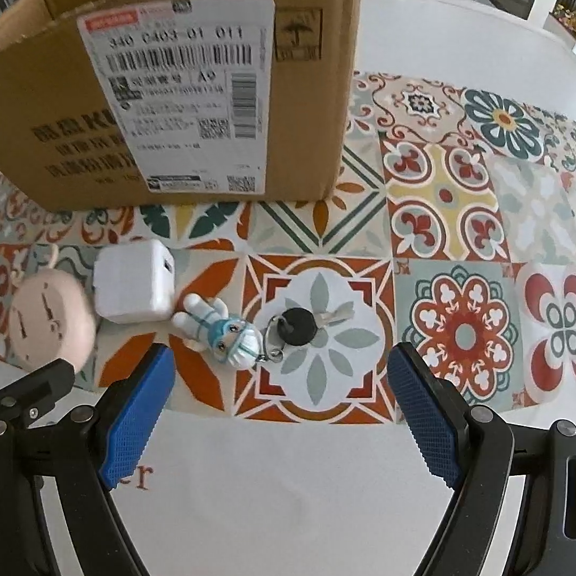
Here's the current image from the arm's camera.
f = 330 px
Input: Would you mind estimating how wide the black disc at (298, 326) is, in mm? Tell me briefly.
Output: Edge to edge, the black disc at (298, 326) spans 21 millimetres.
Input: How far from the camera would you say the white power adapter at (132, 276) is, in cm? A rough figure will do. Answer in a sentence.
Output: Relative to the camera, the white power adapter at (132, 276) sits at a depth of 17 centimetres.
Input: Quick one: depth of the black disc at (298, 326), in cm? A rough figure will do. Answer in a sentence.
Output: Relative to the camera, the black disc at (298, 326) sits at a depth of 18 centimetres.
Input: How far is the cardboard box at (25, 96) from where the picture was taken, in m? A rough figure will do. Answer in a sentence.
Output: Relative to the camera, the cardboard box at (25, 96) sits at a depth of 0.11 metres.
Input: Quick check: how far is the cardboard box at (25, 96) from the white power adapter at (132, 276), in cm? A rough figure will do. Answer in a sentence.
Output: As the crow flies, the cardboard box at (25, 96) to the white power adapter at (132, 276) is 12 centimetres.
